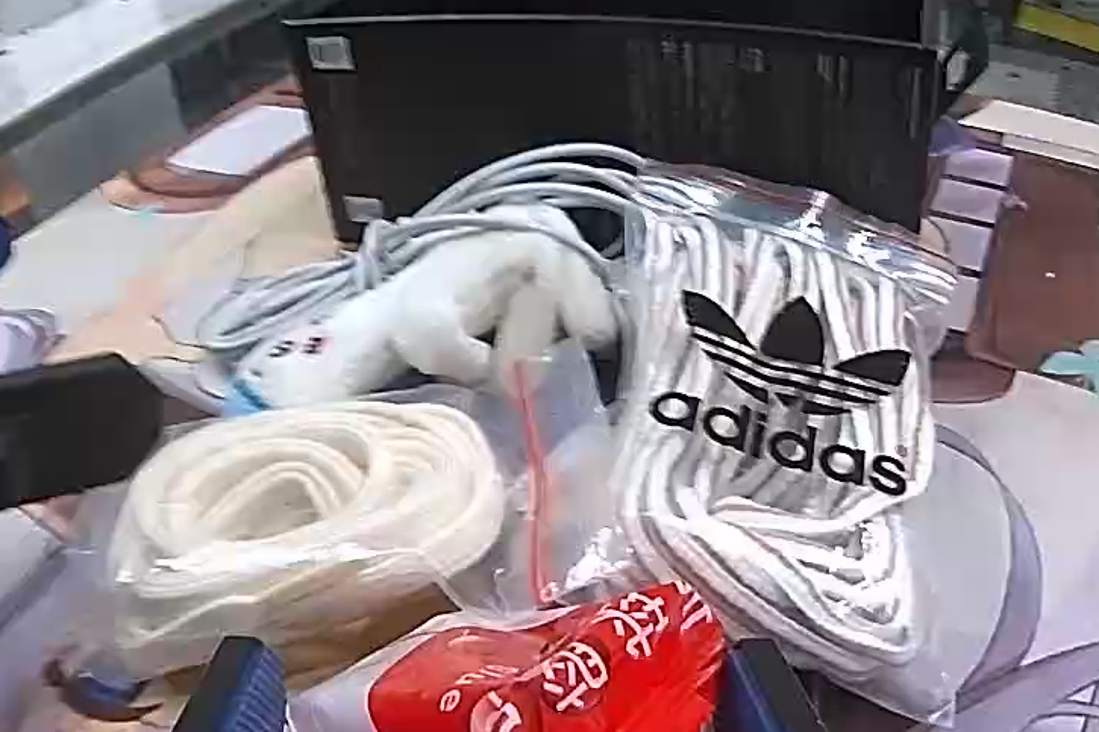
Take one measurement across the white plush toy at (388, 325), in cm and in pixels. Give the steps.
Physical span: about 8.4 cm
Opposite edges: (237, 370), (595, 264)
Apparent span = sqrt((595 - 237)^2 + (370 - 264)^2) = 373 px
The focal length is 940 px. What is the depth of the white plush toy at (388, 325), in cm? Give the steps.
Depth = focal length * physical span / apparent span = 940 * 8.4 / 373 = 21.2 cm
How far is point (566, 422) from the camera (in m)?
0.171
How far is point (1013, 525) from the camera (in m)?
0.172
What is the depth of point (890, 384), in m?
0.163
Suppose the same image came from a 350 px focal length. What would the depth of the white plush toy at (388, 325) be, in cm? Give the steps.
Depth = focal length * physical span / apparent span = 350 * 8.4 / 373 = 7.9 cm
